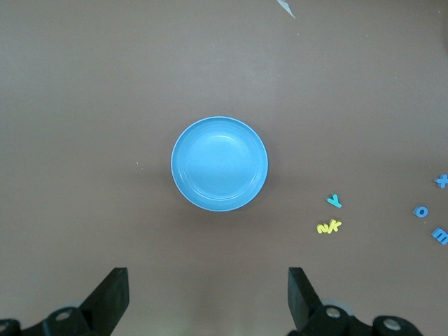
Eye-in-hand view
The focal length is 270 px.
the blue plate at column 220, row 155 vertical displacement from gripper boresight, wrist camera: Up 5.8 cm.
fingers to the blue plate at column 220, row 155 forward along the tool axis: 41.5 cm.
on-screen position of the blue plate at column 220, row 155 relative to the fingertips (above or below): Above.
